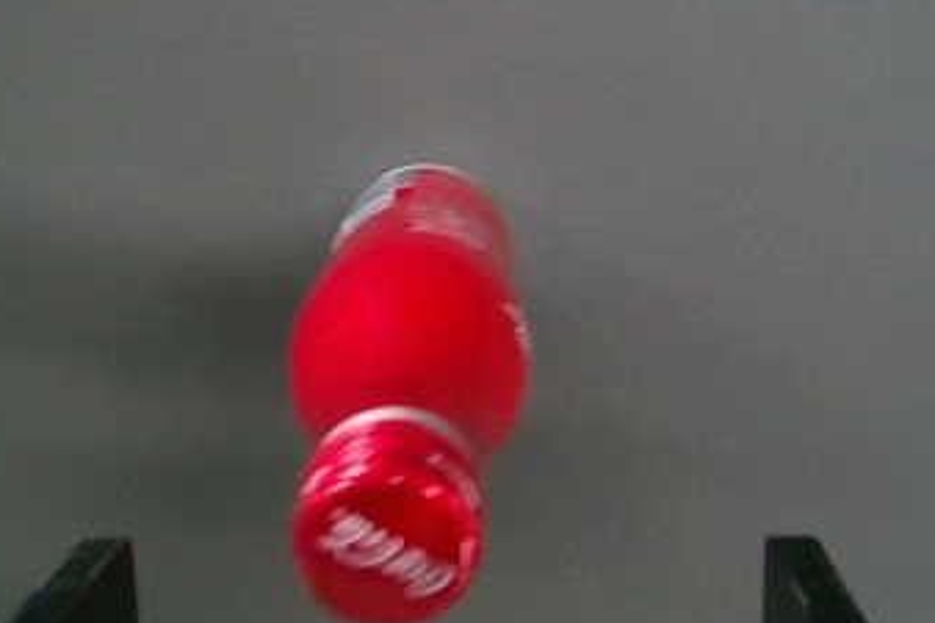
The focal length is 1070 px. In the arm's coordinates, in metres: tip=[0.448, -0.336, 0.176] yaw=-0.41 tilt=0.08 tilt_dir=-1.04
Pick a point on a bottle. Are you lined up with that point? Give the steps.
Bottle: at (410, 353)
Spot straight below the gripper: (438, 556)
Error right in the picture: about -0.004 m
Error up in the picture: about 0.019 m
Picture right, in the arm's axes = (cos(yaw), sin(yaw)) = (cos(-0.41), sin(-0.41)) = (0.917, -0.399)
Picture up, in the arm's axes = (-sin(yaw), cos(yaw)) = (0.399, 0.917)
Move = error right * picture right + error up * picture up = -0.004 * (0.917, -0.399) + 0.019 * (0.399, 0.917) = (0.004, 0.019) m
Target = tip + move = (0.448, -0.336) + (0.004, 0.019) = (0.452, -0.317) m
Length of the move = sqrt(0.004^2 + 0.019^2) = 0.019 m
Lined up (within 0.02 m)? 0.019 < 0.02, so yes
